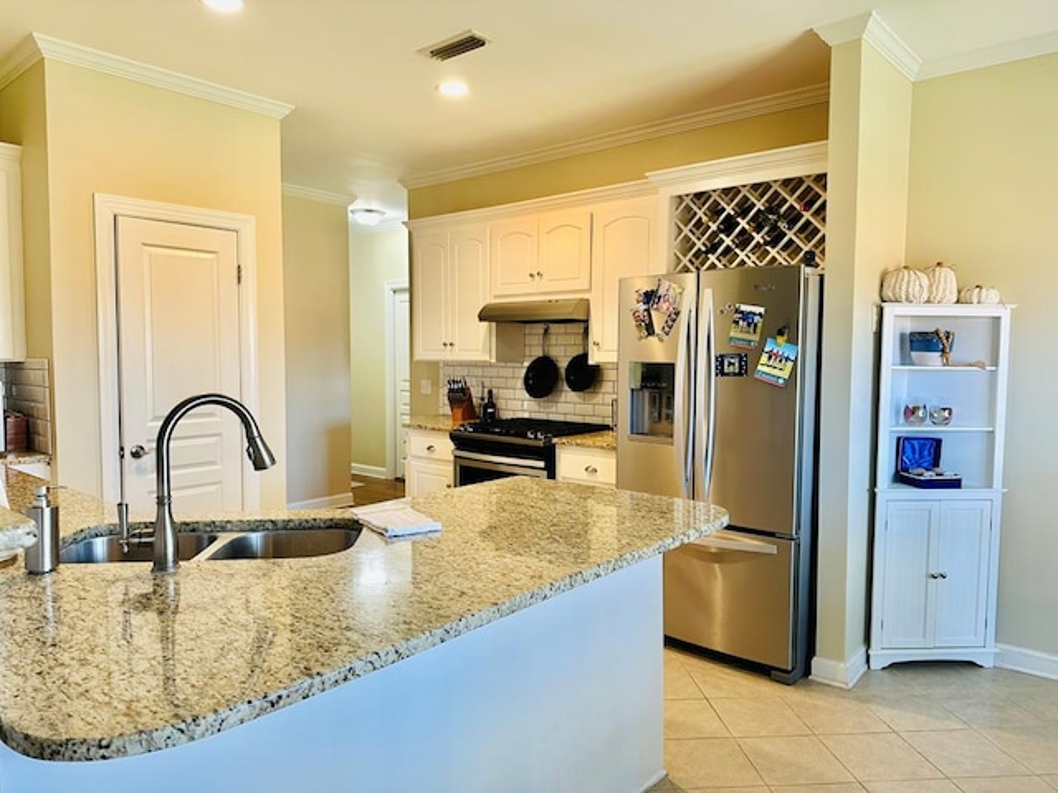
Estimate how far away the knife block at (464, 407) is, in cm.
509.8
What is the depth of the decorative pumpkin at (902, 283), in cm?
304.7
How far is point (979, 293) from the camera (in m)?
3.06
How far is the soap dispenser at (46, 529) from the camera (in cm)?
149.4
